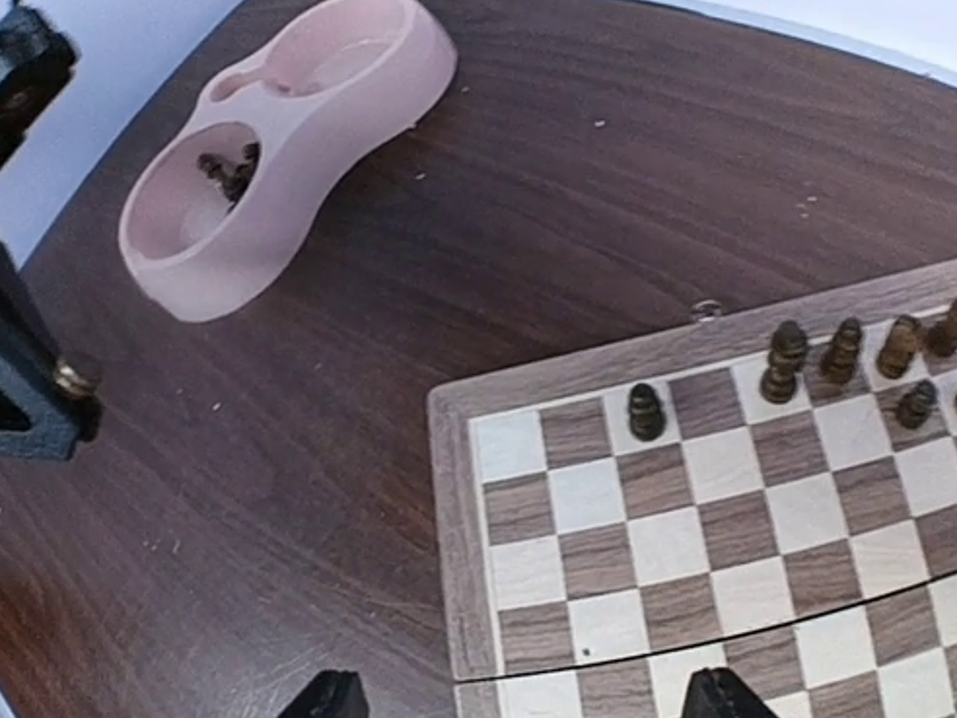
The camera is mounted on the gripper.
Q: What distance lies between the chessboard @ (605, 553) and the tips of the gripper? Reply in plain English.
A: Around 18.5 centimetres to the chessboard @ (605, 553).
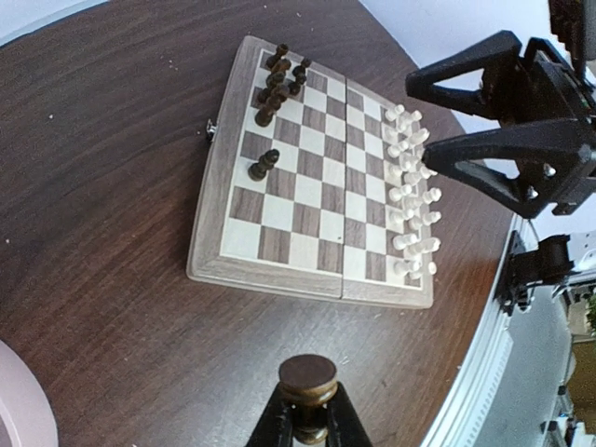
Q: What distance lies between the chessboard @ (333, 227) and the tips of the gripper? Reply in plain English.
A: Around 22.8 centimetres to the chessboard.
